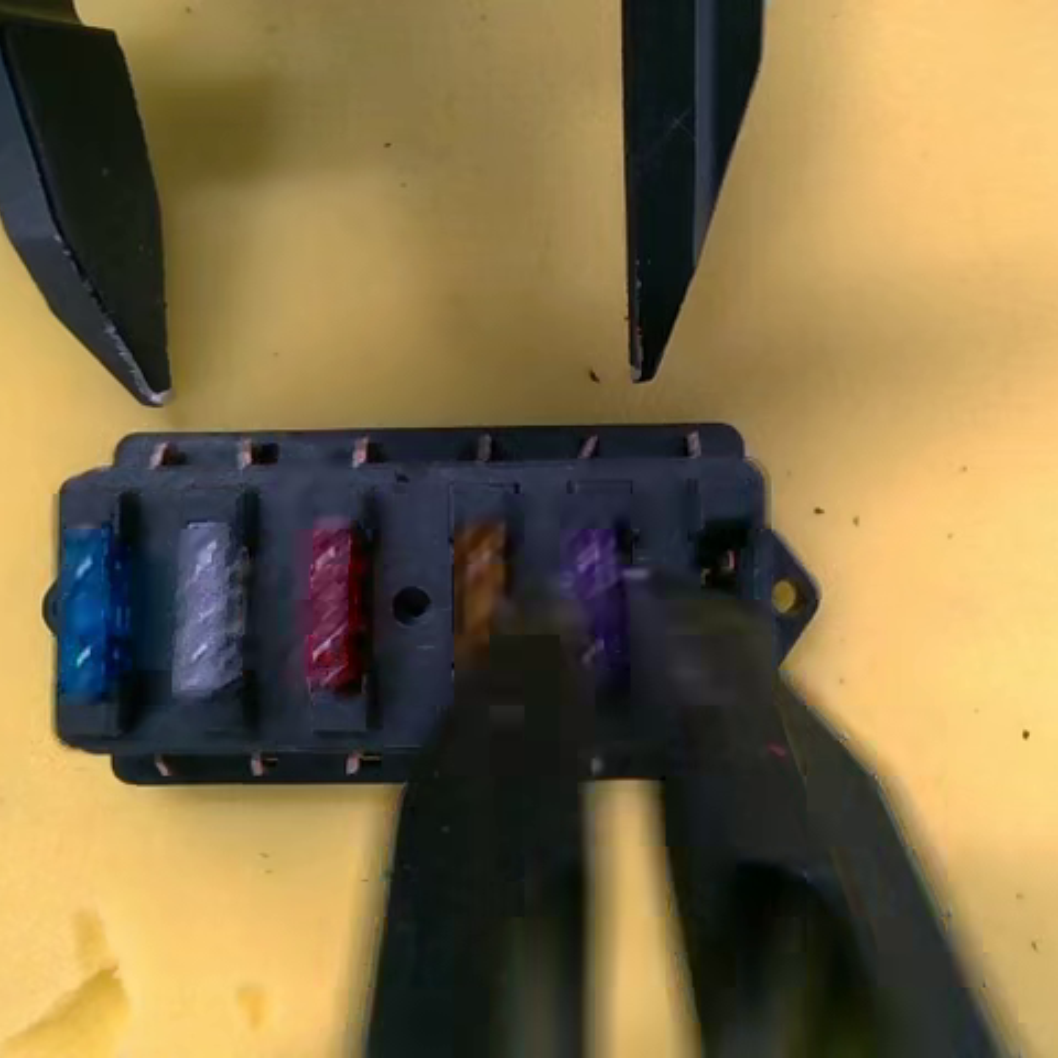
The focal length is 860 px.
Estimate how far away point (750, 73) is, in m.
0.099
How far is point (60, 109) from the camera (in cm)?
10.6
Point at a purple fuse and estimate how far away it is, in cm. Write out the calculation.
Position in the image: (596, 567)
Endpoints: (588, 527), (608, 685)
Apparent span = √((608 - 588)² + (685 - 527)²) = 159 px
Physical span ≈ 1.9 cm
Depth = focal length · physical span / apparent span = 860 · 1.9 / 159 = 10.3 cm
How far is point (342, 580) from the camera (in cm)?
10.2
